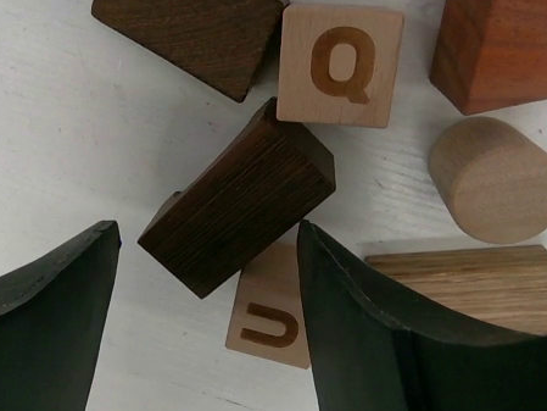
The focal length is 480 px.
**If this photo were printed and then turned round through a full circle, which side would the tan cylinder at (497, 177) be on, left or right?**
right

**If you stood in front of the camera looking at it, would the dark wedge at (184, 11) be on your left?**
no

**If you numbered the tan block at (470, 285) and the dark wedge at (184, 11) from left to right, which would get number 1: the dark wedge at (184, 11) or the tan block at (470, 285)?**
the dark wedge

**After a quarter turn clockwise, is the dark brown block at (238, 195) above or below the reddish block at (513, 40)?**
above

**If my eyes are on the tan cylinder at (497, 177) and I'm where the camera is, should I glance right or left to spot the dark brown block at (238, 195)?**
left

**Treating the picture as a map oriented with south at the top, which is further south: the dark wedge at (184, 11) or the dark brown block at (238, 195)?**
the dark wedge

